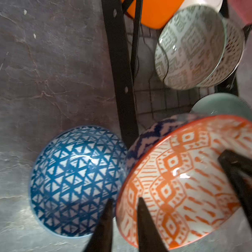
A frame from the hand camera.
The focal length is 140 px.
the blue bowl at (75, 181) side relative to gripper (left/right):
left
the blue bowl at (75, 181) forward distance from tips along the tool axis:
0.071m
